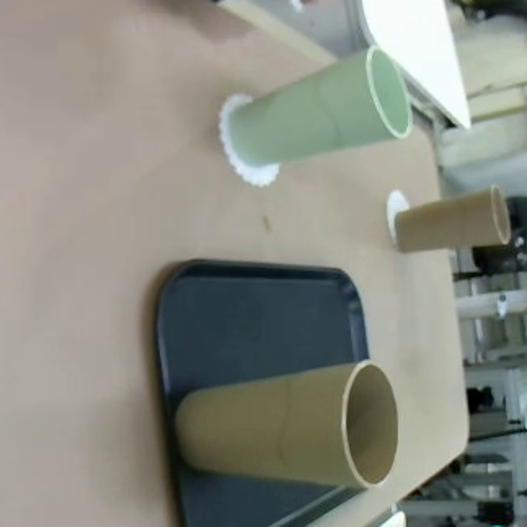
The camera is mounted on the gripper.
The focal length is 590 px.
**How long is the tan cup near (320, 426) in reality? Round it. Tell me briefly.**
Maybe 16 cm.

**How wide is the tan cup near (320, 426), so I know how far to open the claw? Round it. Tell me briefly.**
Best guess: 7 cm.

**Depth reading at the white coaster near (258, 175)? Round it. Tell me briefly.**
About 58 cm from the camera.

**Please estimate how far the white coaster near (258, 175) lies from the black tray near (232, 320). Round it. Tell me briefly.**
roughly 16 cm

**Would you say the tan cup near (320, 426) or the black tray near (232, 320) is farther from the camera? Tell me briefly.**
The black tray, by depth.

